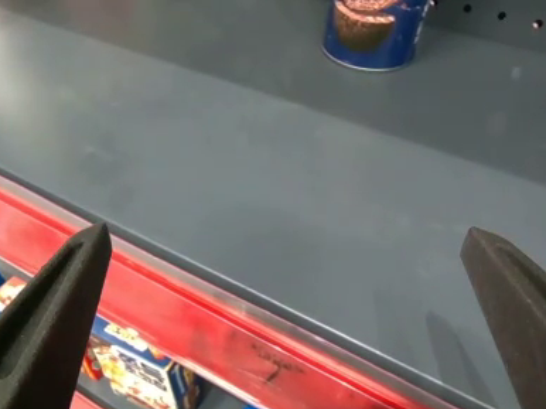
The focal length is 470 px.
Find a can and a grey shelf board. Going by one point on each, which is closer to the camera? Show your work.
Can: pixel (376, 33), depth ~ 26.7 cm
Grey shelf board: pixel (273, 184), depth ~ 21.1 cm
Depths: 21.1 < 26.7
Closer to the camera: grey shelf board
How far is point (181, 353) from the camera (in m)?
0.21
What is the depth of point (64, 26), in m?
0.29
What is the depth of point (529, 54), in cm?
27.7
